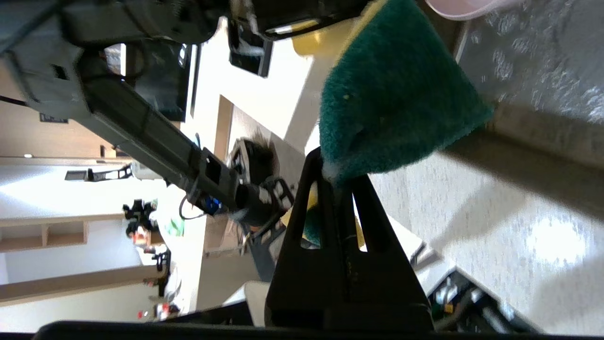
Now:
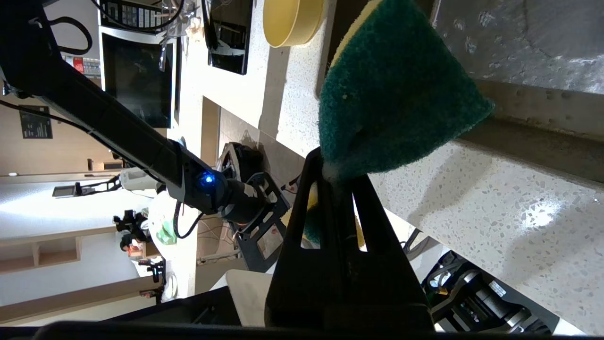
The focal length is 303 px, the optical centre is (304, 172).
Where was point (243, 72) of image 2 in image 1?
[262, 74]
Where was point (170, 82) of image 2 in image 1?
[187, 76]
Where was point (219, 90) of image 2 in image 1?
[238, 90]
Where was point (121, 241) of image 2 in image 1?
[127, 227]
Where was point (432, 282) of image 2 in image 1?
[438, 297]
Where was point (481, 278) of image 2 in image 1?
[489, 300]
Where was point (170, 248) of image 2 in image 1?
[176, 239]
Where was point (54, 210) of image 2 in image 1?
[65, 194]
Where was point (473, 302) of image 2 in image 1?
[479, 319]
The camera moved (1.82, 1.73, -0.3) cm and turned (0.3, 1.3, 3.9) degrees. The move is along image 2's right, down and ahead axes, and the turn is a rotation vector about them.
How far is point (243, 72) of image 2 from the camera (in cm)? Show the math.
Same point in image 1: (262, 74)
Lens distortion: small
With the camera's turn undone = (262, 74) rotated by (-0.3, -1.3, -3.9) degrees = (249, 79)
Parallax in y = 79 − 72 = 7 px, too small to triangulate
Depth ≈ 72.9 cm
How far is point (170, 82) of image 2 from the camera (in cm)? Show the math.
Same point in image 1: (187, 76)
Lens distortion: small
With the camera's turn undone = (187, 76) rotated by (-0.3, -1.3, -3.9) degrees = (173, 85)
Parallax in x = 173 − 170 = 3 px, too small to triangulate
Depth ≈ 128.1 cm
